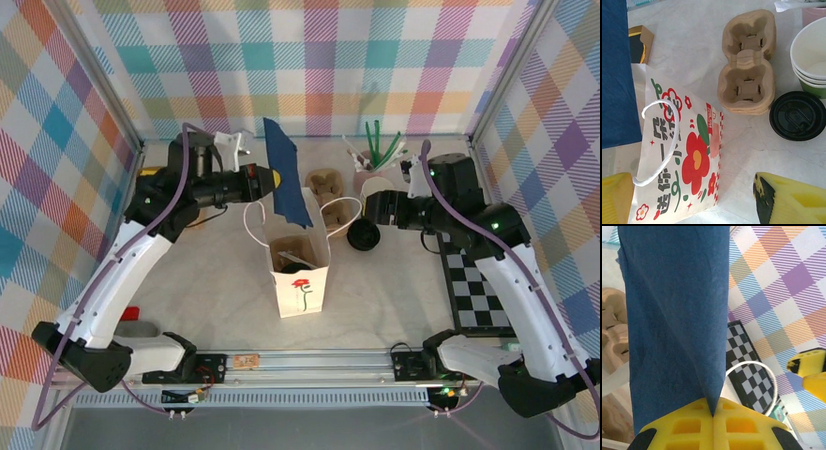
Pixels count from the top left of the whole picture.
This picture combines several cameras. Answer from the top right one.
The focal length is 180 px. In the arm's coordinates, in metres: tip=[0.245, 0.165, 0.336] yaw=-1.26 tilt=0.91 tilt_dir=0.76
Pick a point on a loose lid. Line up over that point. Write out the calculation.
Loose lid: at (798, 115)
Spot straight below the gripper: (773, 177)
Gap right in the image ≈ 0.062 m
Gap up in the image ≈ 0.108 m
Image right, in the arm's axes = (cos(yaw), sin(yaw)) = (cos(-1.26), sin(-1.26)) = (0.306, -0.952)
Image up, in the arm's axes = (-sin(yaw), cos(yaw)) = (0.952, 0.306)
Move = gap right · image right + gap up · image up = 0.062 · (0.306, -0.952) + 0.108 · (0.952, 0.306) = (0.122, -0.026) m
Goal = tip + move = (0.245, 0.165) + (0.122, -0.026) = (0.367, 0.139) m
Distance to move = √(0.122² + (-0.026)²) = 0.125 m
Lined up to begin with (within 0.02 m)? 0.125 ≥ 0.02, so no
